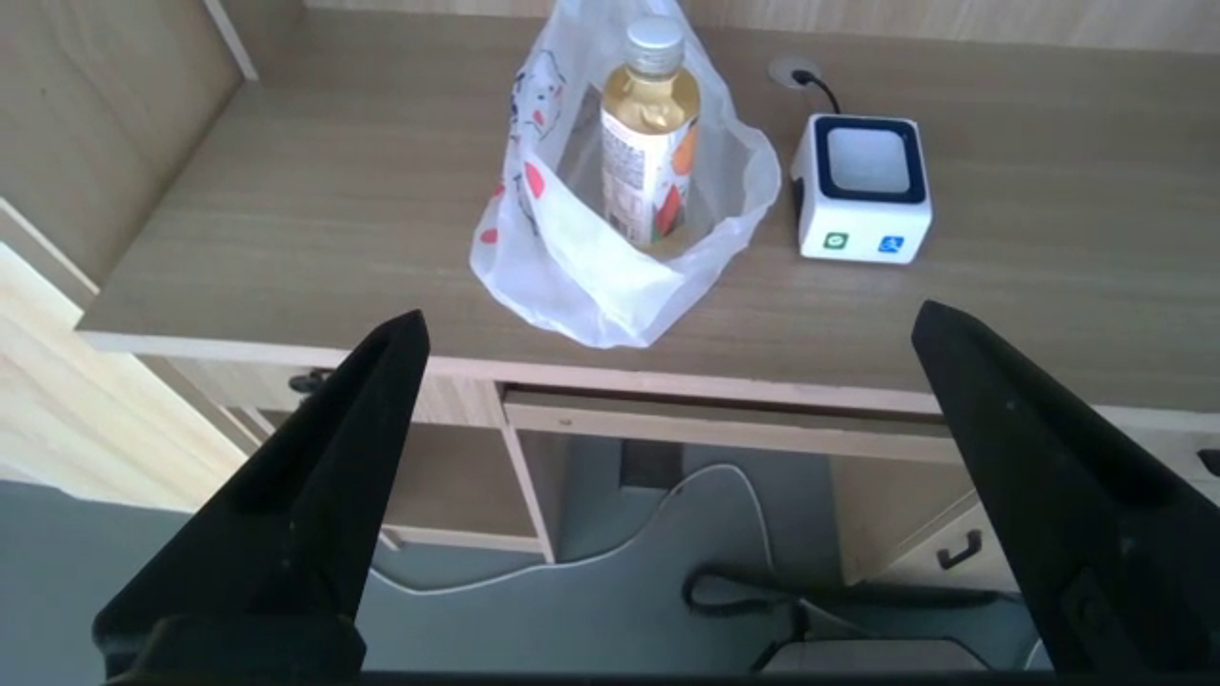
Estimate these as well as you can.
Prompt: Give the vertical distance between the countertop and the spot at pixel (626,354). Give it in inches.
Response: 0.0

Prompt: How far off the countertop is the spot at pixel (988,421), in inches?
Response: 12.0

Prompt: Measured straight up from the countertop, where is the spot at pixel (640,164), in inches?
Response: 3.8

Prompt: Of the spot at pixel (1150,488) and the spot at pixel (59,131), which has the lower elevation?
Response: spot at pixel (59,131)

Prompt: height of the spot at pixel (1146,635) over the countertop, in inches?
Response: 12.5

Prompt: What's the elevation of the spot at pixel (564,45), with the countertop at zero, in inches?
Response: 4.9

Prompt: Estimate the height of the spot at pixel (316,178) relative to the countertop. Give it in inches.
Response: 0.0

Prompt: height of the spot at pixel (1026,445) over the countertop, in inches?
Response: 12.2

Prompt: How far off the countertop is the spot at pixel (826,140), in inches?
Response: 2.6

